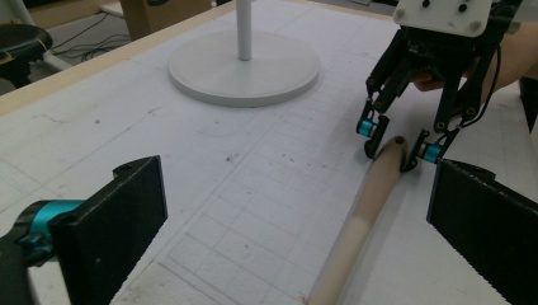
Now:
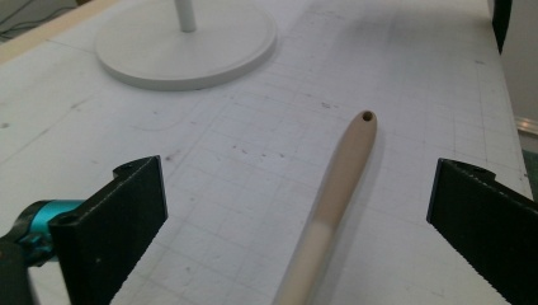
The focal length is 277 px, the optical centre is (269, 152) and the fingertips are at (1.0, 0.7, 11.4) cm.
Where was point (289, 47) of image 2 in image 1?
[330, 80]
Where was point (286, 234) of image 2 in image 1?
[328, 228]
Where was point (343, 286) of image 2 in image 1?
[376, 274]
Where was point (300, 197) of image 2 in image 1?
[340, 201]
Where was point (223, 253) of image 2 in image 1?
[275, 237]
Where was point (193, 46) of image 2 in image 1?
[249, 72]
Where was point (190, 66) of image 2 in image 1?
[247, 88]
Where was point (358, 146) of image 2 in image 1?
[392, 163]
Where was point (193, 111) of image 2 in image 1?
[248, 124]
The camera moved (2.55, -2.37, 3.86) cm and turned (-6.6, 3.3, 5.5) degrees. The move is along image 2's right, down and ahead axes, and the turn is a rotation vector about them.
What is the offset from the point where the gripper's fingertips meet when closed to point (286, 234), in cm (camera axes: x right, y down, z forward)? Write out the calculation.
Same point in image 1: (328, 228)
Lens distortion: small
Corrected for the turn = (328, 228) rotated by (6.6, -3.3, -5.5) degrees = (316, 189)
Parallax in y = 189 - 234 = -45 px
Pixels from centre = 189 - 152 = 37 px
Depth = (focal length * move down - pixels from centre * move ahead) / parallax = (277 * (-2.37) - 37 * 3.86) / (-45) = (-656.49 - 142.82) / (-45) = -799.31 / (-45) = 17.8 cm
Right of the camera = (x - centre x) * depth / focal length = (286 - 269) * 17.8 / 277 = 1.1 cm
Down from the camera = (y - centre y) * depth / focal length = (234 - 152) * 17.8 / 277 = 5.3 cm
Offset = (right, down, depth) - fingertips = (1.1, 5.3, 17.8) - (1.0, 0.7, 11.4) = (0.1, 4.6, 6.4) cm
Between the fingers? no
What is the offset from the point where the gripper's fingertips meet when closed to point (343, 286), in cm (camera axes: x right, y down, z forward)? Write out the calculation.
Same point in image 1: (376, 274)
Lens distortion: small
Corrected for the turn = (376, 274) rotated by (6.6, -3.3, -5.5) degrees = (363, 226)
Parallax in y = 226 - 286 = -60 px
Pixels from centre = 226 - 152 = 74 px
Depth = (focal length * move down - pixels from centre * move ahead) / parallax = (277 * (-2.37) - 74 * 3.86) / (-60) = (-656.49 - 285.64) / (-60) = -942.13 / (-60) = 15.7 cm
Right of the camera = (x - centre x) * depth / focal length = (343 - 269) * 15.7 / 277 = 4.2 cm
Down from the camera = (y - centre y) * depth / focal length = (286 - 152) * 15.7 / 277 = 7.6 cm
Offset = (right, down, depth) - fingertips = (4.2, 7.6, 15.7) - (1.0, 0.7, 11.4) = (3.2, 6.9, 4.3) cm
Between the fingers? no
